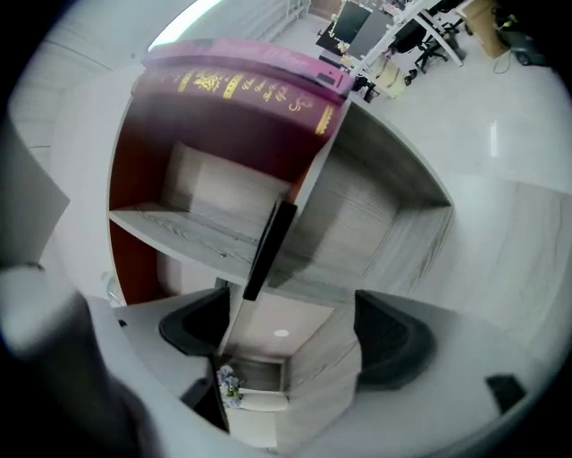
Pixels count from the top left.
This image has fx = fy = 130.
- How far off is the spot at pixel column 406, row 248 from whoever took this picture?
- 0.242 meters from the camera.
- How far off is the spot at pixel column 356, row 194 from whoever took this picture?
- 0.277 meters from the camera.
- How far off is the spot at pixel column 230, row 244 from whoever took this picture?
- 0.221 meters from the camera.
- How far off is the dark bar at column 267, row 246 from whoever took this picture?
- 0.119 meters from the camera.
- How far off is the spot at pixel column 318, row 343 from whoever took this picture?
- 0.356 meters from the camera.
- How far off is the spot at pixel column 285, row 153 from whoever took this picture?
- 0.143 meters from the camera.
